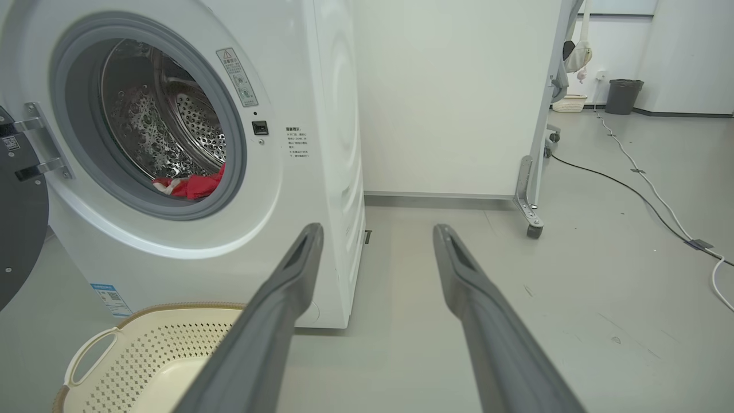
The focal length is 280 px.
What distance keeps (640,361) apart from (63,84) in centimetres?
111.9

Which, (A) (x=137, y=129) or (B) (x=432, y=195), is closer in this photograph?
(A) (x=137, y=129)

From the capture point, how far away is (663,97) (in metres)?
2.177

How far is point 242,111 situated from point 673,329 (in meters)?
0.958

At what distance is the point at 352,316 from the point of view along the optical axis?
2.157ft

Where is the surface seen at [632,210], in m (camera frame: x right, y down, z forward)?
(0.997, 0.026, 1.014)

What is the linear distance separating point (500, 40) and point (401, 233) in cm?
64.2

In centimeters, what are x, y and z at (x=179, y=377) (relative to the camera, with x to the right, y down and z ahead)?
(-36.1, 34.0, 53.6)

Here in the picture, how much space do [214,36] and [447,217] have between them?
87.7 centimetres

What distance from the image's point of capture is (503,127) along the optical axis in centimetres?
90.1

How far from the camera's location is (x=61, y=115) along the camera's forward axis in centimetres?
42.7

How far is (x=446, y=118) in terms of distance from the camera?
909 millimetres

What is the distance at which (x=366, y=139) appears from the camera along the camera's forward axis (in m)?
0.976

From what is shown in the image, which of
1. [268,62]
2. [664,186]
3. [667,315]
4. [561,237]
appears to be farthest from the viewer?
[664,186]

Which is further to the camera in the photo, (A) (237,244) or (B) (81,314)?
(B) (81,314)

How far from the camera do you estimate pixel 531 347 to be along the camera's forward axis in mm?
61

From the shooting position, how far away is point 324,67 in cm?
41.3

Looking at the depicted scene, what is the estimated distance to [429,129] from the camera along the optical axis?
0.935 meters

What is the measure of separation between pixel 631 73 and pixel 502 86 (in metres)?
2.634

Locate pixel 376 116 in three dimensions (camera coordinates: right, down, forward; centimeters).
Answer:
(3.8, -28.8, 93.4)

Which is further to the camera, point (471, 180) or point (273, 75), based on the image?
point (471, 180)

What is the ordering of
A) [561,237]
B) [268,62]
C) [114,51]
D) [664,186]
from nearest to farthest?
[268,62], [114,51], [561,237], [664,186]

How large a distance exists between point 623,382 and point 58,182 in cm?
108.5
